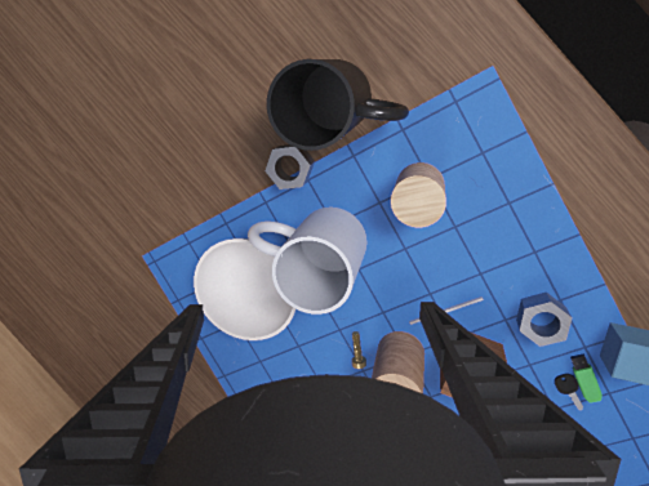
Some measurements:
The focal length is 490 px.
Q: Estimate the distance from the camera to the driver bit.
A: 46.9 centimeters.
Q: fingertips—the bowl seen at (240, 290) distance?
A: 36.0 centimeters.
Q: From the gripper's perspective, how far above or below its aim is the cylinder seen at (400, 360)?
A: Down 19.4 centimeters.
